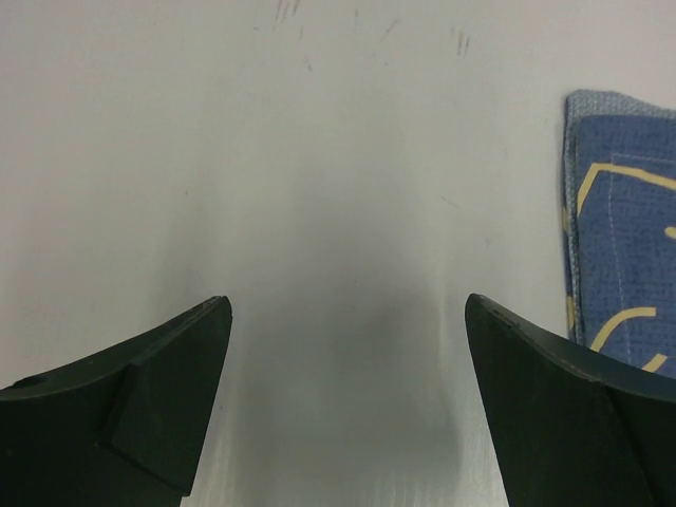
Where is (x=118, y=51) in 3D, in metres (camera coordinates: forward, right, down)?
(0.206, -0.114, -0.103)

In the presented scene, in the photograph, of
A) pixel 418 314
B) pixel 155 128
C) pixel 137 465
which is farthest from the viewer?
pixel 155 128

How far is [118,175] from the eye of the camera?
0.610ft

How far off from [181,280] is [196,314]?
54 mm

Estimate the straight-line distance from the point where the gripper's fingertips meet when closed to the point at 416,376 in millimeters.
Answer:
42

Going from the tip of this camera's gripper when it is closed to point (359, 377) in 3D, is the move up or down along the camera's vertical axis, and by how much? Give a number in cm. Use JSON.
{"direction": "down", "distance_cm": 2.9}

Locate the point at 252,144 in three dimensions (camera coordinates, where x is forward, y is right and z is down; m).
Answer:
(0.191, -0.042, -0.051)

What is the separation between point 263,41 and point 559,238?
0.561 feet

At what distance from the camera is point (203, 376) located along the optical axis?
124mm

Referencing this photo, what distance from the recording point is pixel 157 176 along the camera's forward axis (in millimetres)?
186

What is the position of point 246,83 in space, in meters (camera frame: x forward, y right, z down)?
(0.201, -0.047, -0.083)

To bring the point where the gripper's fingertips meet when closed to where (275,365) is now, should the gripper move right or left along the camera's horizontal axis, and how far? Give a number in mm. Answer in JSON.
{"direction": "left", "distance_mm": 28}

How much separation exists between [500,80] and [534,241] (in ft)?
0.275

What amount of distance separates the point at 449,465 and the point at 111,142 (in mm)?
201

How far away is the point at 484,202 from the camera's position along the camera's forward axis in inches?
7.21

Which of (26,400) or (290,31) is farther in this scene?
(290,31)

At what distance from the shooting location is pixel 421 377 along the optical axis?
0.529 ft

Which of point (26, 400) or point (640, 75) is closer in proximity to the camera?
point (26, 400)

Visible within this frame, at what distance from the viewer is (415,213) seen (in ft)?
0.595

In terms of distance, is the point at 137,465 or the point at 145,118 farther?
the point at 145,118

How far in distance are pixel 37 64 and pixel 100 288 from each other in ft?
0.409

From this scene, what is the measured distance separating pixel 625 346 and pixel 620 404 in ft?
0.401

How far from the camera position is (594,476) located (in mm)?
72

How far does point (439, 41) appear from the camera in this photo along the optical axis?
8.23 inches

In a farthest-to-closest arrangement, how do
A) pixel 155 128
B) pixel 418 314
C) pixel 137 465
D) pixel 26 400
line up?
1. pixel 155 128
2. pixel 418 314
3. pixel 137 465
4. pixel 26 400

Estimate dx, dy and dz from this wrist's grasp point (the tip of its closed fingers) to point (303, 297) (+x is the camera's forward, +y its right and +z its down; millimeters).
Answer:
(21, -17, -1)

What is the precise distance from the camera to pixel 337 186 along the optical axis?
0.185m
